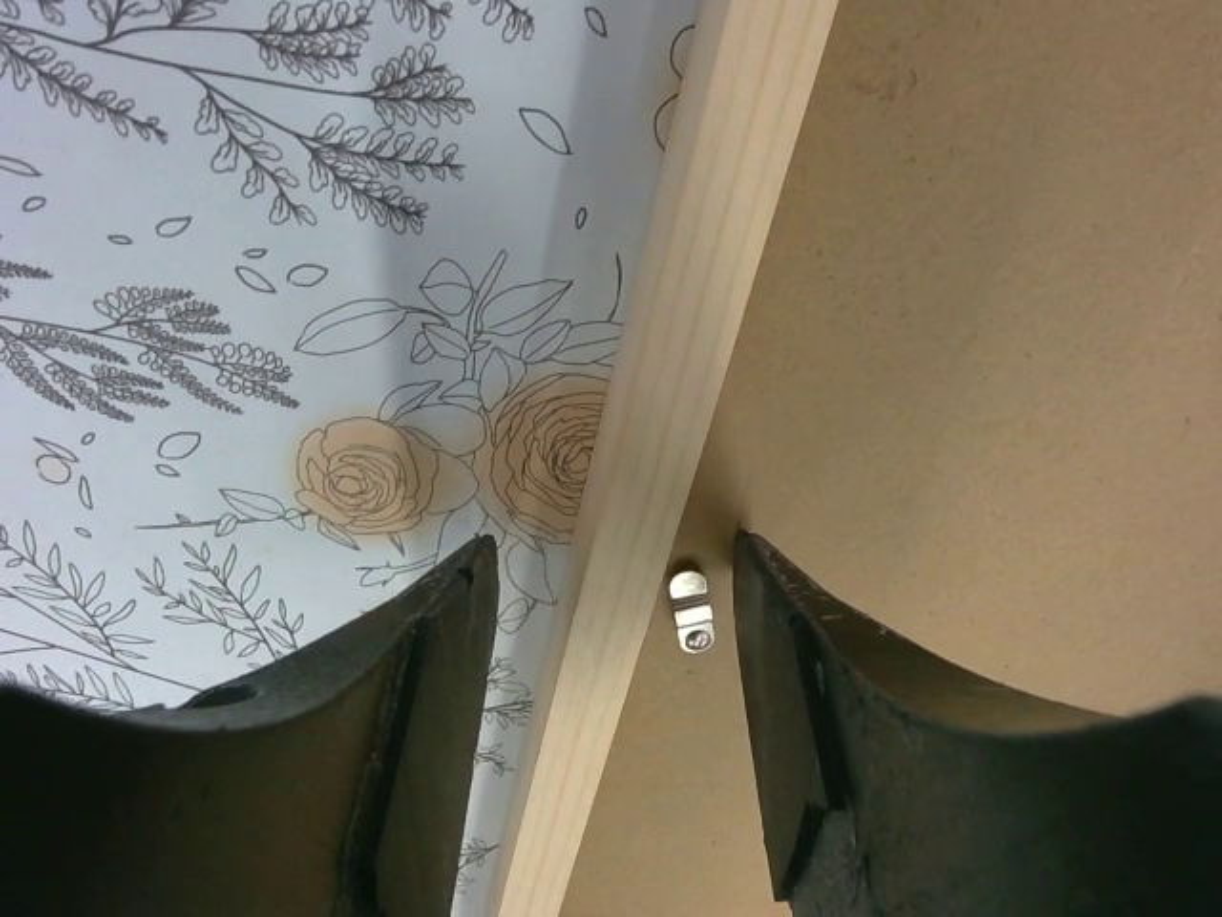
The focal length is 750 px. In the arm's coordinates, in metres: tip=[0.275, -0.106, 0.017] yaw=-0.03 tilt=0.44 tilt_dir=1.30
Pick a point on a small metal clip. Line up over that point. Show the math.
Small metal clip: pixel (690, 587)
Where the gripper would land: (612, 559)
Gap right in the picture ≈ 0.016 m
Gap up in the picture ≈ -0.009 m
Picture right, in the arm's axes = (cos(yaw), sin(yaw)) = (cos(-0.03), sin(-0.03)) = (1.000, -0.030)
Picture up, in the arm's axes = (-sin(yaw), cos(yaw)) = (0.030, 1.000)
Move = gap right * picture right + gap up * picture up = 0.016 * (1.000, -0.030) + (-0.009) * (0.030, 1.000) = (0.016, -0.009) m
Goal = tip + move = (0.275, -0.106) + (0.016, -0.009) = (0.291, -0.115) m
Length of the move = sqrt(0.016^2 + (-0.009)^2) = 0.018 m
Lined up before moving (within 0.02 m)? 0.018 < 0.02, so yes
